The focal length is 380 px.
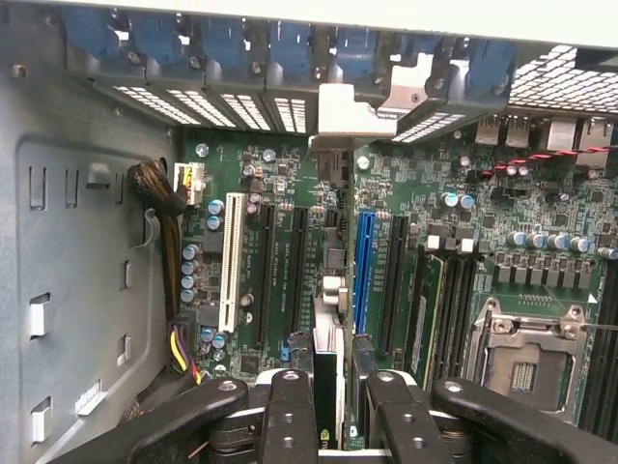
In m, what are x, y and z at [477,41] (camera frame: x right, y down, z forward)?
(0.050, -0.058, 0.111)

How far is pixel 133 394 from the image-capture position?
205 millimetres

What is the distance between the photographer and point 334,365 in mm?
129

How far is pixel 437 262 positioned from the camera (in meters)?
0.213

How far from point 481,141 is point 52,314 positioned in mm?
225

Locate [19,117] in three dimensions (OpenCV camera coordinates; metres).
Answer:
(-0.085, -0.035, 0.111)

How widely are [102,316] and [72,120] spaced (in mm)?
85

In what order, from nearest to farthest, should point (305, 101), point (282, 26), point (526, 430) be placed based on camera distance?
1. point (526, 430)
2. point (282, 26)
3. point (305, 101)

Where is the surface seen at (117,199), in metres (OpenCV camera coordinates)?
(-0.088, -0.017, 0.174)

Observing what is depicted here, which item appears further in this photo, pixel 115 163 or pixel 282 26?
pixel 115 163

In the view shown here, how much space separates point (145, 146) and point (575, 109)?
8.88 inches

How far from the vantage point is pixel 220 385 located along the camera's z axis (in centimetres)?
10.1

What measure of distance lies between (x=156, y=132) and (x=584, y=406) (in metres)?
0.324

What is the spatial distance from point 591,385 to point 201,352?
0.259 meters

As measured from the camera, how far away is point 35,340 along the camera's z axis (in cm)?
12.6

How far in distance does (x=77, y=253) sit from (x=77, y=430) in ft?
0.241

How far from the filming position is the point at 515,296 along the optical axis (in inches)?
9.70

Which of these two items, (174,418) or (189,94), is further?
(189,94)

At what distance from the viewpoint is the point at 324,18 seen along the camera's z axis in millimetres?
85

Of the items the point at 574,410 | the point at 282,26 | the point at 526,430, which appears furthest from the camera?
the point at 574,410

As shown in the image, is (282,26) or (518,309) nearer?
(282,26)

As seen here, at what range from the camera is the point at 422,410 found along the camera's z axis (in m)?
0.088

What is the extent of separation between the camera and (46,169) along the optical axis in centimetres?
12.4
